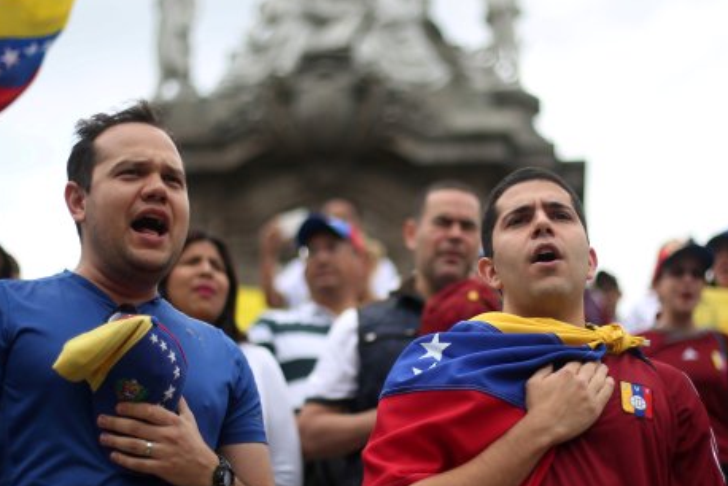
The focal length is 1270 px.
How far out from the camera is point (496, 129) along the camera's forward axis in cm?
1795

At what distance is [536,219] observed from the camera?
11.1 feet

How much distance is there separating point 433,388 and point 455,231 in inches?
90.9

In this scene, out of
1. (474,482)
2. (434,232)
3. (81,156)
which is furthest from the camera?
(434,232)

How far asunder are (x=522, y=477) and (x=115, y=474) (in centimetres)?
95

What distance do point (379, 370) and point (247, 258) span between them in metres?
12.9

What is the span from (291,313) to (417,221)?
1356mm

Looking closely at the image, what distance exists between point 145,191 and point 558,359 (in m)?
1.15

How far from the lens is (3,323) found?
3026 millimetres

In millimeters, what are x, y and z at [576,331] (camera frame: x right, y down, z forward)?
(536, 223, 3202)

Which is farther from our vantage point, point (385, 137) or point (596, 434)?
point (385, 137)

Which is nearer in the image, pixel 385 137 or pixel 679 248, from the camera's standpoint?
pixel 679 248

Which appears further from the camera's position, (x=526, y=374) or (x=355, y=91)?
(x=355, y=91)

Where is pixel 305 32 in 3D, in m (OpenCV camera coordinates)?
(-0.93, -3.39, 20.36)

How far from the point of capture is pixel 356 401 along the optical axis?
5.06 metres

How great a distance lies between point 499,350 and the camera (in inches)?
123

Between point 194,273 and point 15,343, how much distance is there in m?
2.28

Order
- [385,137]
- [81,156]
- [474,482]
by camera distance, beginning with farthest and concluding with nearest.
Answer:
[385,137] → [81,156] → [474,482]

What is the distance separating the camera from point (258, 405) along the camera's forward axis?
3.48 m

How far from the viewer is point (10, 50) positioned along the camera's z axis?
601 cm

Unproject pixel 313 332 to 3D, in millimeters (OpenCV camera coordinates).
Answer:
(-255, 457, 6442)

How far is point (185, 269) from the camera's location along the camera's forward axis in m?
5.32

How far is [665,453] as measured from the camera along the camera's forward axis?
3.08 m
